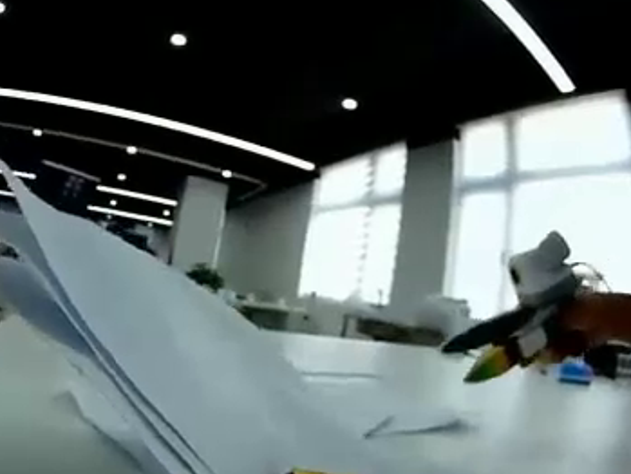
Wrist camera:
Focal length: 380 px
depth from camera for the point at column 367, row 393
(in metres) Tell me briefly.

In camera coordinates, the point at column 367, row 393 has a depth of 0.513 m.

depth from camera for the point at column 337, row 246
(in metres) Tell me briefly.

In camera coordinates, the point at column 337, row 246 has a depth of 4.609 m.

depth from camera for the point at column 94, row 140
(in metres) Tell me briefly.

In camera coordinates, the point at column 94, row 140 has a depth of 4.768 m.

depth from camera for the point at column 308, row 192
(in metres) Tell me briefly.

In camera coordinates, the point at column 308, row 192 has a depth of 5.471 m.

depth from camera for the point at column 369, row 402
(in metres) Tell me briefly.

In camera coordinates, the point at column 369, row 402 has a depth of 0.463 m.

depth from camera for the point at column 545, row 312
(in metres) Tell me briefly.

In camera coordinates, the point at column 545, row 312 has a depth of 0.367 m.

